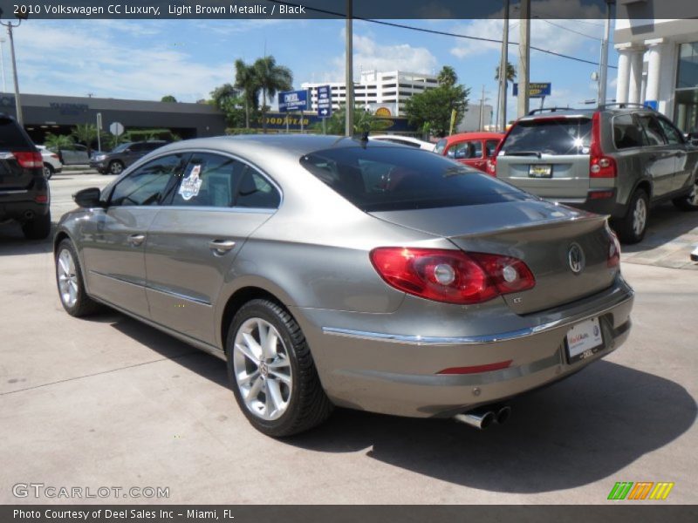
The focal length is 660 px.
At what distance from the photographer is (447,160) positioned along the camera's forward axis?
417 cm

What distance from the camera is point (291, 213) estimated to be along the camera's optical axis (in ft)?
10.9

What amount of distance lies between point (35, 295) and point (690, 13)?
57.8 ft

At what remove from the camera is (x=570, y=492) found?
2.84 metres

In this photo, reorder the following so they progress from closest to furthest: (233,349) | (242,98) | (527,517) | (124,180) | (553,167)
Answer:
1. (527,517)
2. (233,349)
3. (124,180)
4. (553,167)
5. (242,98)

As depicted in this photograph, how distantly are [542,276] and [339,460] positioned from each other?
1.29 metres

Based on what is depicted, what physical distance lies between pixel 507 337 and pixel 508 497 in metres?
0.69

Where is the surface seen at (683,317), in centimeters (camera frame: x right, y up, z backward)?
(279, -47, -548)

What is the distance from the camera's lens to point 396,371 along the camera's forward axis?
2807 millimetres

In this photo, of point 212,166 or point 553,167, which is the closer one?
point 212,166

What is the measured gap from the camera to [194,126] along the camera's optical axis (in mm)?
60375

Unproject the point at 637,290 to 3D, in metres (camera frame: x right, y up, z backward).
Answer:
(2.83, -0.29, -6.47)

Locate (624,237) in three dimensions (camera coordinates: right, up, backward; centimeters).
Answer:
(357, 31, -854)

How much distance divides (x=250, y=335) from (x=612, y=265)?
1.94m

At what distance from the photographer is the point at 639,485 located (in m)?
2.89

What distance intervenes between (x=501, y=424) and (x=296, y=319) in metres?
1.29

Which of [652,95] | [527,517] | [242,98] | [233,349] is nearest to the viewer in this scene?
[527,517]

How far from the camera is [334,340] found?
9.68ft

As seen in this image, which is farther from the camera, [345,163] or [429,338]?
[345,163]

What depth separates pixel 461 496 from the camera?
2830mm

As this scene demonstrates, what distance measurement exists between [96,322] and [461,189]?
345 cm

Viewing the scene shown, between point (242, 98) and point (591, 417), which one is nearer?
point (591, 417)

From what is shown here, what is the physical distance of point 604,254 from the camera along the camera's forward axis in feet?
11.1
